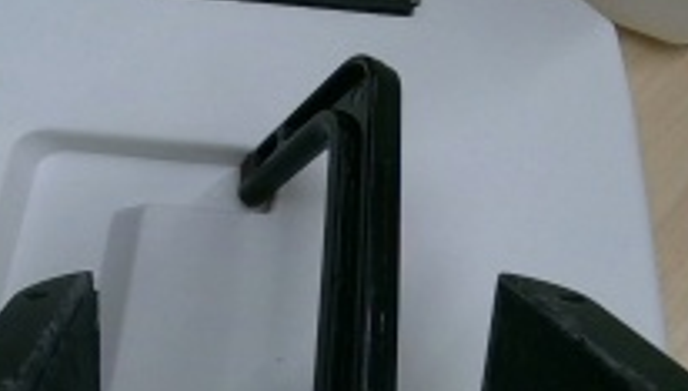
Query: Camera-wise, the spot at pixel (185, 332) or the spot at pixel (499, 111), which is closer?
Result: The spot at pixel (185, 332)
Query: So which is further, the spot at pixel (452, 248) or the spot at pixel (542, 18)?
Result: The spot at pixel (542, 18)
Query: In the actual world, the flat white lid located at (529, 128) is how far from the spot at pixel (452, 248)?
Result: 3.8 cm
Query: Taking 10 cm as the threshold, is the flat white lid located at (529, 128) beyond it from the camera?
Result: Yes
